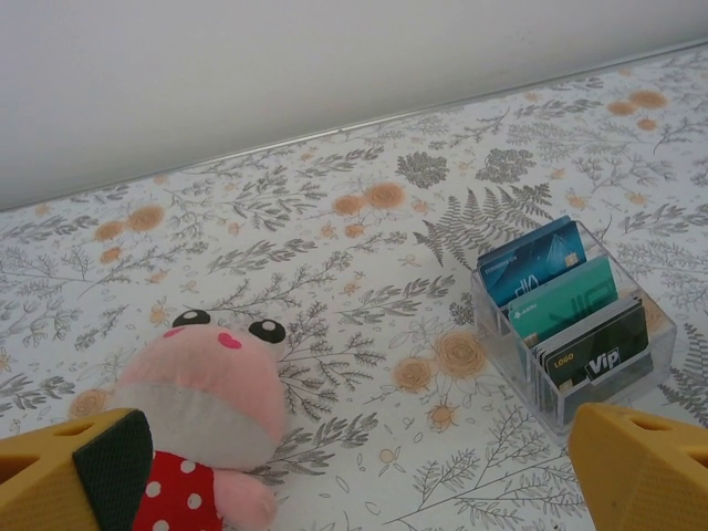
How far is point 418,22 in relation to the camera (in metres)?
0.526

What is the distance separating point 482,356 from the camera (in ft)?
1.123

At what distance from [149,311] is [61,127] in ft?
0.935

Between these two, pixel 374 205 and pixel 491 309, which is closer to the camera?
pixel 491 309

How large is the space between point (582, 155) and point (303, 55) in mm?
341

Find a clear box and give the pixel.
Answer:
(575, 321)

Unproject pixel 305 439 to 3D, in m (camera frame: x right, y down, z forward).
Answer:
(-0.032, 0.126, 0.316)

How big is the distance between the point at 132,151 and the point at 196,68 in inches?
5.61

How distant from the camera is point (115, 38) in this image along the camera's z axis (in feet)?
1.502

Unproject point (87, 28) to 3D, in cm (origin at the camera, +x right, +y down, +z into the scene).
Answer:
(-27.0, -24.5, 44.5)

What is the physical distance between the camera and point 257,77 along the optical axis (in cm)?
52.8

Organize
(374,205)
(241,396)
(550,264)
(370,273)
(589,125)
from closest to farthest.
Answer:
(241,396) → (550,264) → (370,273) → (374,205) → (589,125)

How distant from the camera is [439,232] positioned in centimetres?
42.7

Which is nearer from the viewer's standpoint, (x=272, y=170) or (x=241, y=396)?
(x=241, y=396)

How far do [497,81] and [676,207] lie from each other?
0.306 metres

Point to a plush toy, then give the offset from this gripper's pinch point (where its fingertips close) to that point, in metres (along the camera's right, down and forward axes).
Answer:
[210, 387], offset (-0.085, 0.038, 0.167)

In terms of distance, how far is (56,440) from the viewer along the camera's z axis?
0.248 ft

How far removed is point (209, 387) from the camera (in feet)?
0.852

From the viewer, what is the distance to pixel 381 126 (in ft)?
1.785
